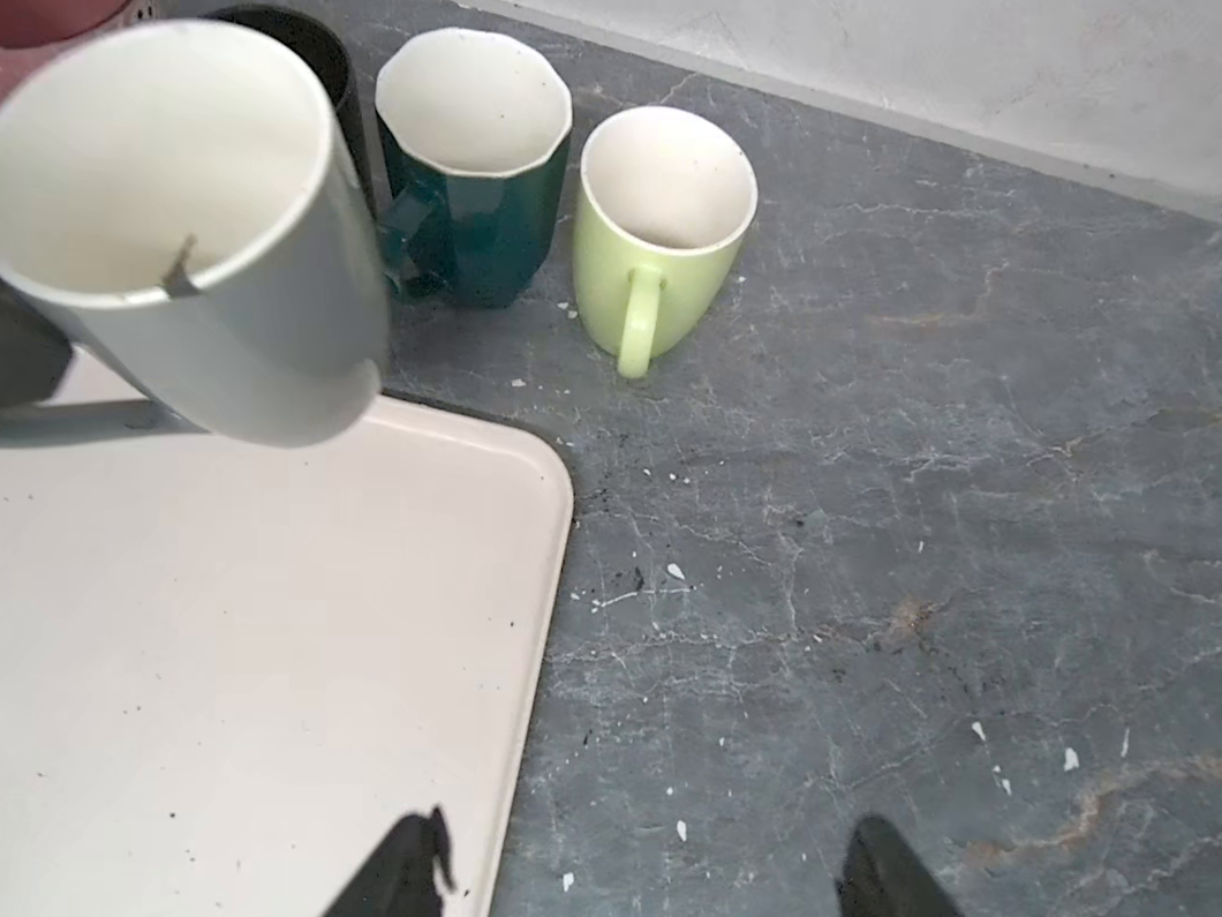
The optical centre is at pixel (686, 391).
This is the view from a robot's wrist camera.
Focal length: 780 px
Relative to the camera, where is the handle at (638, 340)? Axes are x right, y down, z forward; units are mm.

(-3, -26, 332)

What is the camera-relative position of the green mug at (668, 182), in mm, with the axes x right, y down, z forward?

(11, -104, 385)

